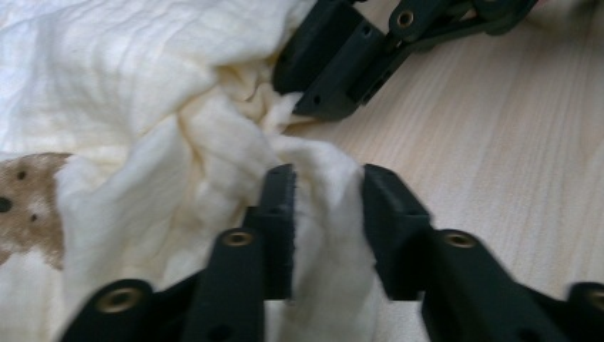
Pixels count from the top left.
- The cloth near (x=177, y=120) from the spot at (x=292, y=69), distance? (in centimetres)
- ~4.8cm
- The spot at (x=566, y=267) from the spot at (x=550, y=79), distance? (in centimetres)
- ~9.5cm
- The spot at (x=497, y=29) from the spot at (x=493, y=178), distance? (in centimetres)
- ~6.1cm
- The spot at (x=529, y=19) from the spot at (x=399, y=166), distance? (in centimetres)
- ~12.8cm
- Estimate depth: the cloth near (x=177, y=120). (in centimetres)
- About 8.9cm from the camera.
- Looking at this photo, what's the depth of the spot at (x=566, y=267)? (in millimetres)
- 113mm from the camera.
